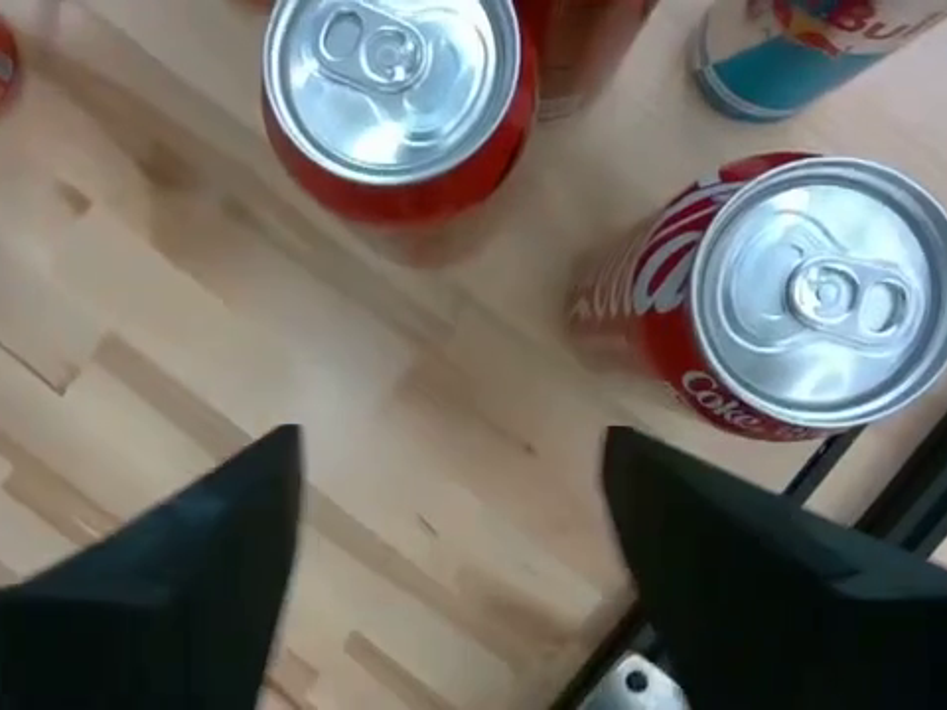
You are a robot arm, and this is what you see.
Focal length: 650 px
Supposing the image were spun a quarter turn twice, would the large red can at (397, 77) lie to the left or right of the Red Bull can at (778, 50)? right
Sweeping across the picture rightward, which of the large red can at (397, 77) or the Coca-Cola can at (782, 302) gets touched first? the large red can
A gripper starting at the camera moves straight at a fixed speed. Which of the Red Bull can at (778, 50) or the Coca-Cola can at (782, 302) takes less time to reach? the Coca-Cola can
After a quarter turn to the right, which edge would the Coca-Cola can at (782, 302) be closer to, the top or bottom? bottom
If you crop this photo from the bottom edge upward, is the Coca-Cola can at (782, 302) the last of the two to be cut away, compared with the Red Bull can at (778, 50)? no
In pixel coordinates where y counts downward from the top row, which of the Coca-Cola can at (782, 302) or the large red can at (397, 77) has the smaller y value? the large red can
